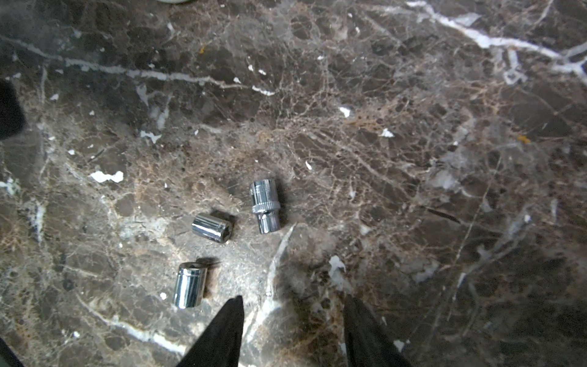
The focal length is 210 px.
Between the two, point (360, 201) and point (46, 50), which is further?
point (46, 50)

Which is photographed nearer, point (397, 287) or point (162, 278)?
point (397, 287)

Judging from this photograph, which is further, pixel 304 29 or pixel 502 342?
pixel 304 29

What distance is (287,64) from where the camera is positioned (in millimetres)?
144

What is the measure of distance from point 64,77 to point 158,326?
0.209 metres

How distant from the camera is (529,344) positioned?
102mm

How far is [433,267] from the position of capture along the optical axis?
0.370 ft

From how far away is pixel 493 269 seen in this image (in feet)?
0.355

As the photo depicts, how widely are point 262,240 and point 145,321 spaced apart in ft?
0.307

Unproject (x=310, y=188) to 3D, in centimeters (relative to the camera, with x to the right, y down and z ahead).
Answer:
(1.2, 0.0, 13.0)

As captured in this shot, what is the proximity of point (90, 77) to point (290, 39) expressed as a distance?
17.0cm

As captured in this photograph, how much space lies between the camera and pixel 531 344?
102mm

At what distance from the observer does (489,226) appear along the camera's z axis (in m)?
0.111

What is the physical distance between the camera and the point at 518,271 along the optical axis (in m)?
0.106

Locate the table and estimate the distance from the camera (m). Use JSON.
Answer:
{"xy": [412, 127], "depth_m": 0.124}

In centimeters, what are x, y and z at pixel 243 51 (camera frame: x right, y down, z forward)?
(-3.5, -9.4, 15.1)

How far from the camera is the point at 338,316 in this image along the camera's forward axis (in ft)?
0.385

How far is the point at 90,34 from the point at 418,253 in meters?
0.300
